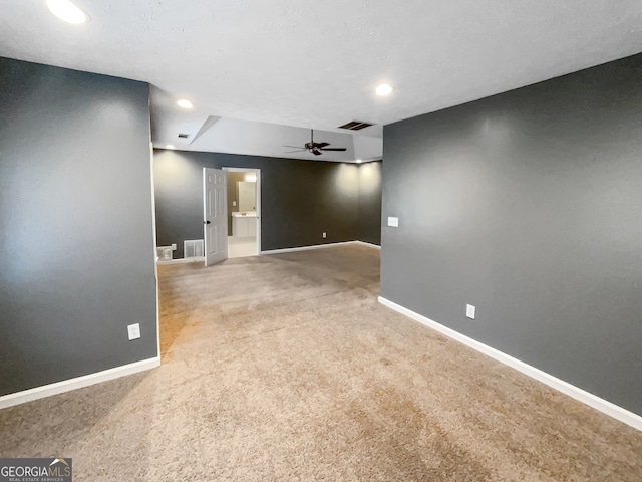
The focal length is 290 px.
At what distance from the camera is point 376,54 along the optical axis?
1.86 m

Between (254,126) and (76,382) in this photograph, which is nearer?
(76,382)

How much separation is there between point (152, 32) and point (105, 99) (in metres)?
0.91

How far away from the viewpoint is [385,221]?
3.90 m

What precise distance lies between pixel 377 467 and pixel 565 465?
1.06 m

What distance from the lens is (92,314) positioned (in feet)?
7.55

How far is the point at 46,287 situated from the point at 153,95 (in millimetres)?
1809

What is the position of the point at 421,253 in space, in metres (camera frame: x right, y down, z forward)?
(1.18, 0.15, 3.43)

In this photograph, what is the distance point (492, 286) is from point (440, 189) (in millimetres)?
1111

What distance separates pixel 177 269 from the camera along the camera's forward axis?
576 cm

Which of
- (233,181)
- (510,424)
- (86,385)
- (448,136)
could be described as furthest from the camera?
(233,181)

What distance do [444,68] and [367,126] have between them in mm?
1771

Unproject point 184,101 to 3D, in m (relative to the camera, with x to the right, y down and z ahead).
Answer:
(-1.34, -1.36, 2.86)

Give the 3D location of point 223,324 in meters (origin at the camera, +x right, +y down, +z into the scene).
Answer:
(-1.12, 0.96, 3.36)

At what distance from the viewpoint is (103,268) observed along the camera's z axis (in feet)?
7.57

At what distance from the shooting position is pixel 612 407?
6.64ft

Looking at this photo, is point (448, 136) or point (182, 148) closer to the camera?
point (448, 136)

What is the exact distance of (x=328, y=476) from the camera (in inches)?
61.6

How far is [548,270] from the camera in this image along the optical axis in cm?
235

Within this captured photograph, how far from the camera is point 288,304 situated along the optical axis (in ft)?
13.1

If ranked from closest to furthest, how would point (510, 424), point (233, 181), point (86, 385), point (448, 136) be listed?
point (510, 424), point (86, 385), point (448, 136), point (233, 181)

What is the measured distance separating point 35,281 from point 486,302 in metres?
3.70
